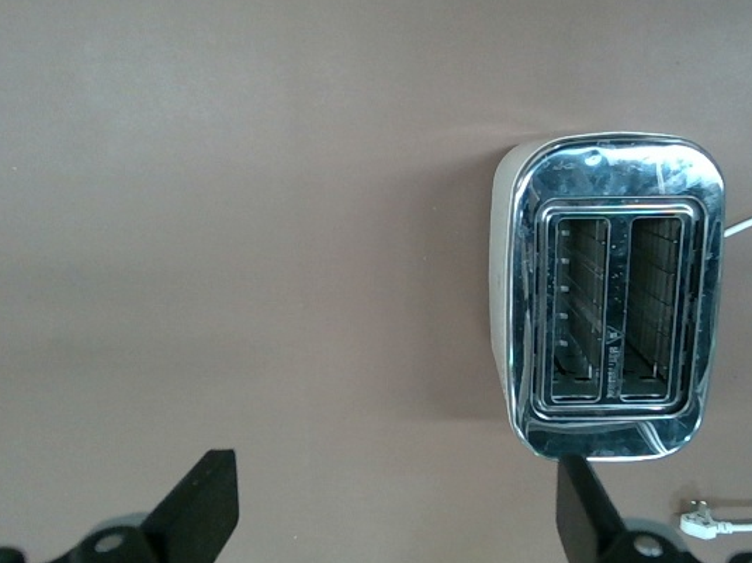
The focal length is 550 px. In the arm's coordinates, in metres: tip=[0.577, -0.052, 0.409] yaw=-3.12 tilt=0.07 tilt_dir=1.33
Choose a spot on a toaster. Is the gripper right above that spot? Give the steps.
Toaster: pixel (612, 292)
Spot straight below the gripper: (431, 251)
Gap right in the image ≈ 0.134 m
Gap up in the image ≈ -0.004 m
Image right, in the arm's axes = (cos(yaw), sin(yaw)) = (cos(-3.12), sin(-3.12)) = (-1.000, -0.022)
Image up, in the arm's axes = (-sin(yaw), cos(yaw)) = (0.022, -1.000)
Move = gap right × image right + gap up × image up = 0.134 × (-1.000, -0.022) + (-0.004) × (0.022, -1.000) = (-0.134, 0.001) m
New position = tip + move = (0.577, -0.052) + (-0.134, 0.001) = (0.443, -0.051) m
Length of the move = √((-0.134)² + 0.001²) = 0.134 m
Lined up (within 0.02 m)? 0.134 ≥ 0.02, so no
